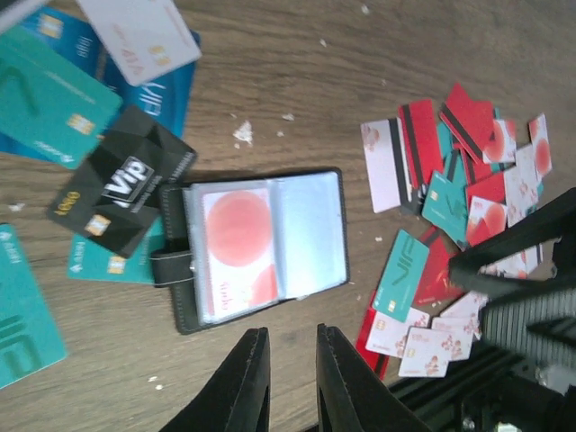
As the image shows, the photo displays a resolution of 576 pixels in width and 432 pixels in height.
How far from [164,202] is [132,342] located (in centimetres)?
9.4

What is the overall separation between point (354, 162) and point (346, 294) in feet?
0.402

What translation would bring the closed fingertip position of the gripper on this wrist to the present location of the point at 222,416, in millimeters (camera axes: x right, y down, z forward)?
(-11, -5, -42)

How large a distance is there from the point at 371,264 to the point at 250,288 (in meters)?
0.137

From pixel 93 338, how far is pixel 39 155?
11.4 centimetres

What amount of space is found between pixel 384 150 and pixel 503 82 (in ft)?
0.788

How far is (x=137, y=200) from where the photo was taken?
22.6cm

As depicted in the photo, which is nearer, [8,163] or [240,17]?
[8,163]

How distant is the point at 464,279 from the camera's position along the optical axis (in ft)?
0.566

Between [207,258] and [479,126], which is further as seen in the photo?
[479,126]

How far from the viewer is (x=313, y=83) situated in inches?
11.64

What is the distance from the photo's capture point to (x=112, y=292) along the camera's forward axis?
22.2cm

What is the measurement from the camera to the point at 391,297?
358mm

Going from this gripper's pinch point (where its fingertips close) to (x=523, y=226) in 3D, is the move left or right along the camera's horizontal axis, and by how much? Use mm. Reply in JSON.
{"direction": "right", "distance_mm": 109}

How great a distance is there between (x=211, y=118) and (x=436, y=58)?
270mm

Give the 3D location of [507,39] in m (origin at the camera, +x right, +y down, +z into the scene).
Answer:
(0.279, -0.233, 0.452)

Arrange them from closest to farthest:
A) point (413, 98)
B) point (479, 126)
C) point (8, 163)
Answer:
point (8, 163), point (413, 98), point (479, 126)

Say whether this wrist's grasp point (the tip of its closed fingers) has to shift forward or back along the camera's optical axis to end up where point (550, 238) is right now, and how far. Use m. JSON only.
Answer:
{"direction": "forward", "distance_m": 0.068}

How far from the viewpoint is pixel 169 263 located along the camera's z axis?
0.729ft

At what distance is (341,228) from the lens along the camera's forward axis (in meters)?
0.304

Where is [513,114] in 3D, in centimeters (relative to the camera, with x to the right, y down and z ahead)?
(29.7, -14.0, 46.7)

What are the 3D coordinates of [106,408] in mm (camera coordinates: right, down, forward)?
(-119, 121, 224)

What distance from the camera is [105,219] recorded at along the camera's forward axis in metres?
0.217

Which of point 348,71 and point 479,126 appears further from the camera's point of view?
point 479,126

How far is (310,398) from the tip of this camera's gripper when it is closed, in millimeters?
251

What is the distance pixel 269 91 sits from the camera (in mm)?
274

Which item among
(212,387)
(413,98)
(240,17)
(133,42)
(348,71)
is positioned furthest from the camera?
(413,98)
